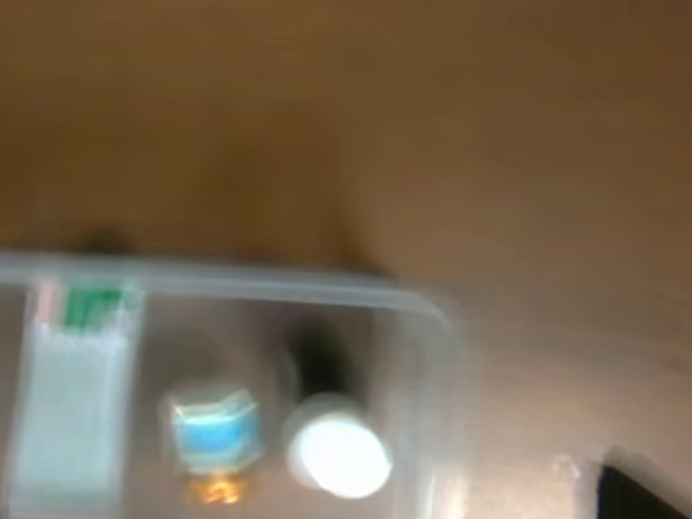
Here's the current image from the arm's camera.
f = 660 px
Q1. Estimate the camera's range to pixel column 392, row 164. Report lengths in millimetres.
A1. Looks like 343 millimetres.

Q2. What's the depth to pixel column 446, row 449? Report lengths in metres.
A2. I'd estimate 0.373 metres.

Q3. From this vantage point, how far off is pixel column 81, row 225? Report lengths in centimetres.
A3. Approximately 32.9 centimetres.

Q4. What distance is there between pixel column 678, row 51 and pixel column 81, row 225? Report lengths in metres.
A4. approx 0.317 metres

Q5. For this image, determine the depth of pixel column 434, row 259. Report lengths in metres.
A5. The depth is 0.354 metres.

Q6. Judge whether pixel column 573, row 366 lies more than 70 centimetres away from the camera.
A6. no

